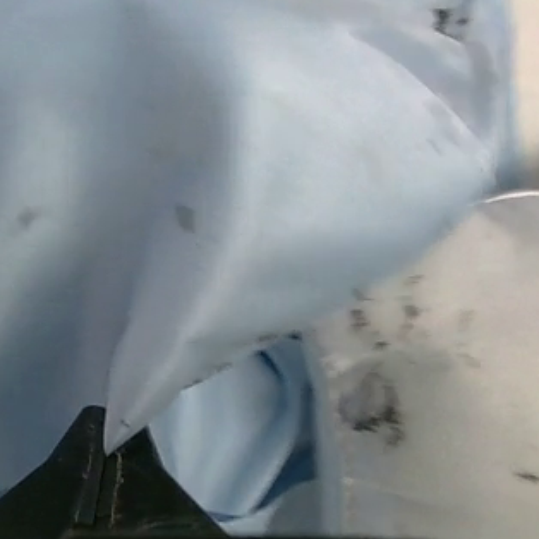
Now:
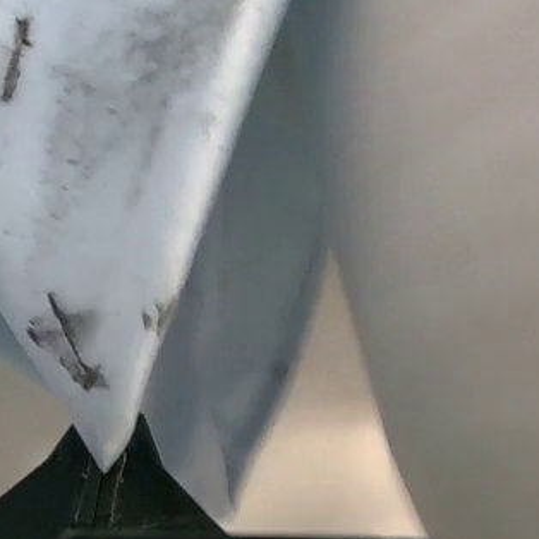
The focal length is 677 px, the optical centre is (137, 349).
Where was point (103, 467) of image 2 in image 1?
on the gripper
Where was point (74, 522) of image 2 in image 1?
on the gripper
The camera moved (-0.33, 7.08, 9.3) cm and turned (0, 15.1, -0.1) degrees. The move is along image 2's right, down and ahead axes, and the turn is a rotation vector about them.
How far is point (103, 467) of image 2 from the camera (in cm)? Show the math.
Same point in image 1: it moves with the camera, so can't triangulate
Depth ≈ 10.7 cm
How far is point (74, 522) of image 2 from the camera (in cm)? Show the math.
Same point in image 1: it moves with the camera, so can't triangulate
Depth ≈ 8.5 cm
